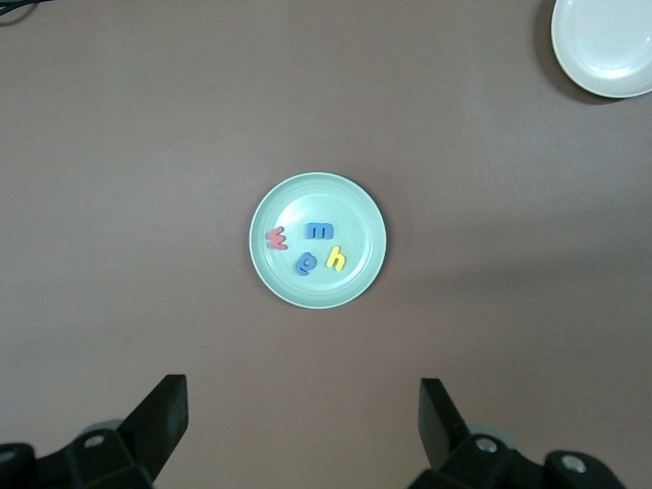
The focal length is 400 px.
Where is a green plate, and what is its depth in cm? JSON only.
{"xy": [307, 199], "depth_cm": 59.0}
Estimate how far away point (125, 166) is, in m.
0.601
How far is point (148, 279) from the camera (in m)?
0.618
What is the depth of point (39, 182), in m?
0.608
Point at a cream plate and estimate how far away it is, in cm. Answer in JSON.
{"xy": [606, 41], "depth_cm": 55.0}
